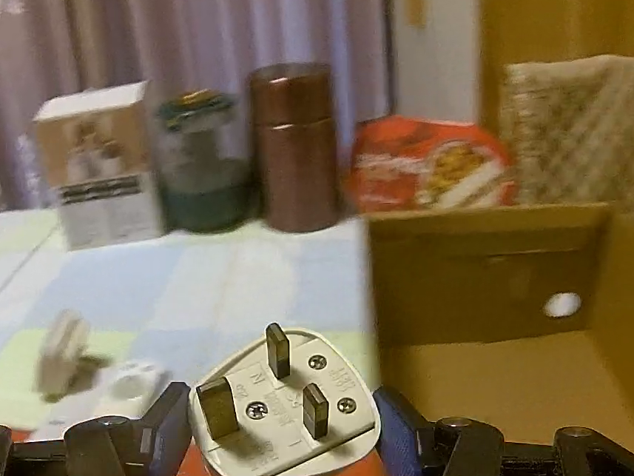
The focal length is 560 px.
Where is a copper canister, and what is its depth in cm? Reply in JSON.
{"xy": [291, 145], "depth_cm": 64.1}
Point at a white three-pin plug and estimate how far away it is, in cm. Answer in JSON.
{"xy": [284, 411], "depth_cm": 12.8}
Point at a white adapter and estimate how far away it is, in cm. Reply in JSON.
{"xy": [66, 352], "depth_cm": 43.9}
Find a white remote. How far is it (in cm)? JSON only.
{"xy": [136, 382], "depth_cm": 45.1}
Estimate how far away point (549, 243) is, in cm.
41.0
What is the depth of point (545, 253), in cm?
41.7
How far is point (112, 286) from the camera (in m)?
0.614
